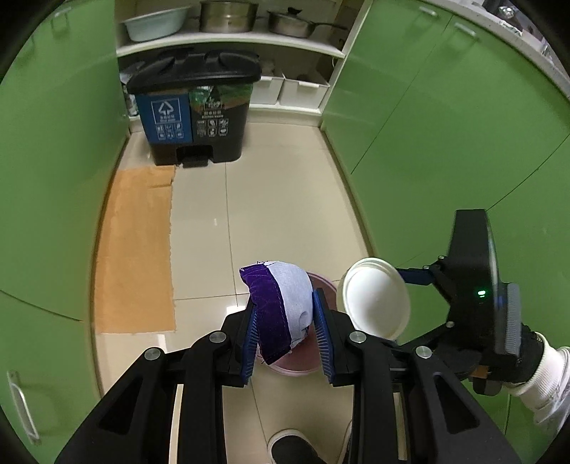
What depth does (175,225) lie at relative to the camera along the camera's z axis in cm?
63.1

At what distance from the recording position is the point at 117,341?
1.433 ft

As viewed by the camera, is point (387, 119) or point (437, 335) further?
point (387, 119)

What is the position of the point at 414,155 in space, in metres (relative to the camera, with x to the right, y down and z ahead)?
(0.337, -0.228, 0.479)

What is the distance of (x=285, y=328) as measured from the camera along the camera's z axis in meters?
0.104

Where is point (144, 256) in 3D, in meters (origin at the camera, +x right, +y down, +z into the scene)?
(-0.435, 0.045, 0.562)

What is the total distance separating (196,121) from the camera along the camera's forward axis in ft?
1.856

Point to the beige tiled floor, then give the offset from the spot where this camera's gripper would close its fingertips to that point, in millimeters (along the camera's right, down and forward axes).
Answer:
[278, 200], offset (-33, -180, 625)

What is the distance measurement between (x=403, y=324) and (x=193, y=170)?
80.2 centimetres

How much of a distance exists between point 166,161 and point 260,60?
667mm

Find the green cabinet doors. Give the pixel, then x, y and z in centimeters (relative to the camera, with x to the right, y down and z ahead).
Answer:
[445, 125], at (36.7, -27.2, 35.7)

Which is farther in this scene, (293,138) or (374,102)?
(293,138)

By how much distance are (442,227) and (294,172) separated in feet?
1.912

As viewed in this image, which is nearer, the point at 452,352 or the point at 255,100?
the point at 452,352

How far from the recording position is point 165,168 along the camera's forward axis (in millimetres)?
705

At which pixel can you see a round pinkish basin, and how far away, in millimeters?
[301, 358], 468 millimeters

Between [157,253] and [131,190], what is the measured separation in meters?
0.289

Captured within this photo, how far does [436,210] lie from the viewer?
441 millimetres

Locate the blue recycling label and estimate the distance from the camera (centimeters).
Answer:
[168,119], 52.4 centimeters

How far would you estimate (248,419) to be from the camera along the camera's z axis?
0.437 metres

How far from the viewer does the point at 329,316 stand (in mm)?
93

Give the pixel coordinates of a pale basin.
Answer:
[155, 23]
